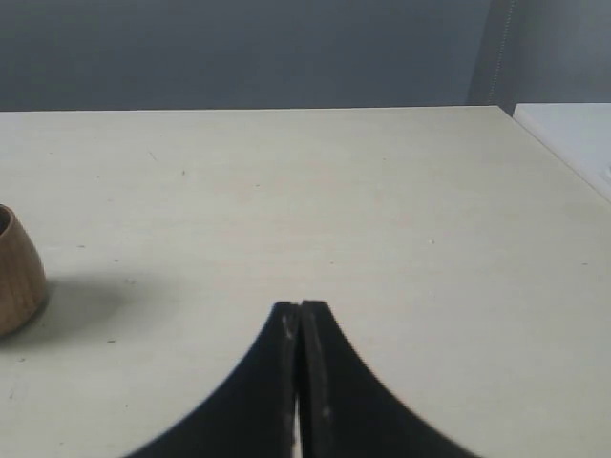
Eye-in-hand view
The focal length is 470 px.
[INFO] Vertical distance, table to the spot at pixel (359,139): 0 millimeters
